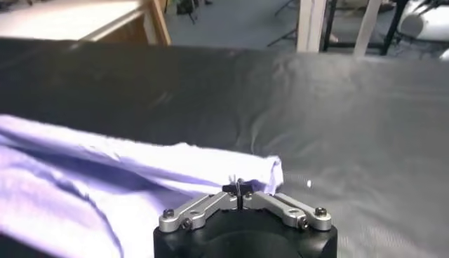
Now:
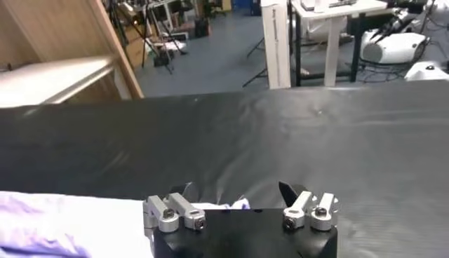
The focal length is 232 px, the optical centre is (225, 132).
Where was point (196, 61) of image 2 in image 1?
[221, 13]
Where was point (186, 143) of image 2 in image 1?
[223, 92]
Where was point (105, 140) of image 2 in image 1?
[148, 80]
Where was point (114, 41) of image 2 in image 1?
out of view
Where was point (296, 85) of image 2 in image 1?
[323, 51]
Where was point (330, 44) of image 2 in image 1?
[368, 12]
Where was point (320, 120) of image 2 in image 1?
[350, 88]
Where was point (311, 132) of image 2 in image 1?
[338, 96]
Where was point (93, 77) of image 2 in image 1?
[125, 18]
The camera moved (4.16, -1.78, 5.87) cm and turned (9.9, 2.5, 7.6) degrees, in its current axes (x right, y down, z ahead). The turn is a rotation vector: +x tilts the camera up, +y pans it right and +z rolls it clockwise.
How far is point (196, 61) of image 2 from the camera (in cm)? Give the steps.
Match in image 1: (221, 13)
Lens distortion: small
With the camera's turn undone = (221, 13) rotated by (-9.9, -2.5, -7.6) degrees = (199, 62)
Shift in x = 199 - 196 = 3 px, too small to triangulate
Depth ≈ 358.0 cm
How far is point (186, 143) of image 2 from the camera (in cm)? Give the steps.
Match in image 1: (223, 92)
Lens distortion: small
With the camera's turn undone = (223, 92) rotated by (-9.9, -2.5, -7.6) degrees = (210, 134)
Shift in x = 210 - 186 = 24 px
Pixels from centre = 210 - 225 = -15 px
Depth = (focal length × move right - pixels from centre × move ahead) / shift = (232 × 4.16 - (-15) × 5.87) / 24 = (965.12 - (-88.05)) / 24 = 1053.17 / 24 = 43.9 cm
